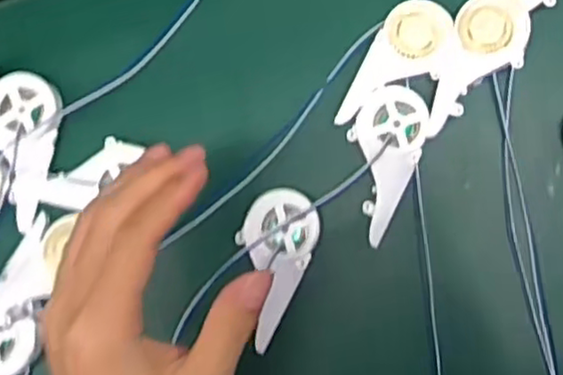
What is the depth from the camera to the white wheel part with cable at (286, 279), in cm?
40.9
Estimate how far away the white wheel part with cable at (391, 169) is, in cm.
41.5
